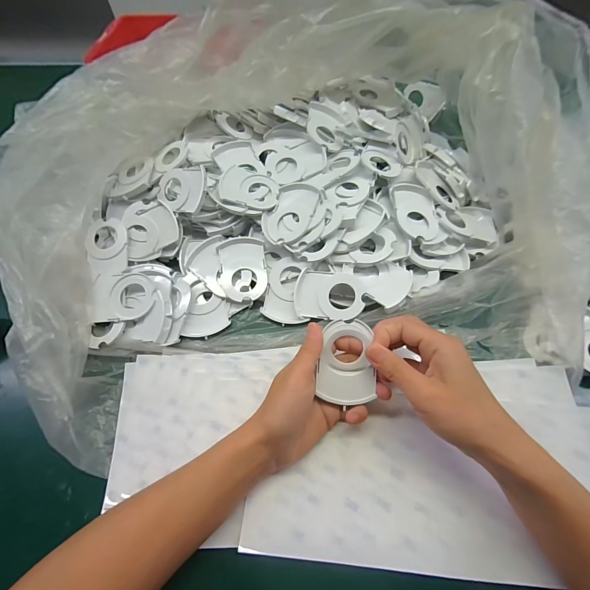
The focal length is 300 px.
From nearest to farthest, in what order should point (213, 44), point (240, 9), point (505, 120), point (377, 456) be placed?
point (377, 456) < point (505, 120) < point (240, 9) < point (213, 44)

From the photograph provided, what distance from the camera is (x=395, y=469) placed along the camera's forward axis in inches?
10.58

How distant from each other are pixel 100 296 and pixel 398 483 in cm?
35.9

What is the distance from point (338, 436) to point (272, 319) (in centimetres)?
14.0

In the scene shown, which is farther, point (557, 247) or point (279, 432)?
point (557, 247)

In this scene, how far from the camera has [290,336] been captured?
335mm

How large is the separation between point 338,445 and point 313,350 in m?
0.099

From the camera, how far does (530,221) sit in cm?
33.2

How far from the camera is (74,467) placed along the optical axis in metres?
0.268

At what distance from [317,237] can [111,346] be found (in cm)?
25.9

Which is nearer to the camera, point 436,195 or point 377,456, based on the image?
point 377,456

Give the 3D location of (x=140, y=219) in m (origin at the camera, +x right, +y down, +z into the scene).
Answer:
(-0.194, -0.095, 0.374)

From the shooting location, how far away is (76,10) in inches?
45.85

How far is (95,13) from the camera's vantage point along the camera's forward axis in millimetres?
1224

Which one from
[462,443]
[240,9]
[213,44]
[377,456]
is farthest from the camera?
[213,44]

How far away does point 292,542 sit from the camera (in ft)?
0.801

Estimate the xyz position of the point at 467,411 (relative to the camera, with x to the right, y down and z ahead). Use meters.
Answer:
(0.123, 0.082, 0.211)

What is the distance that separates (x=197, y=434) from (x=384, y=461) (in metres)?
0.179

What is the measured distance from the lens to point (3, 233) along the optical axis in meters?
0.311

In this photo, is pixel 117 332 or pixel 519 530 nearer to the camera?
pixel 519 530

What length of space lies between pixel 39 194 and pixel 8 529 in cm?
33.1

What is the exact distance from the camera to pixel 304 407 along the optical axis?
24.6 centimetres

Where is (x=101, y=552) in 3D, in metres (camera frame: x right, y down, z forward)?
(-0.133, 0.178, 0.205)
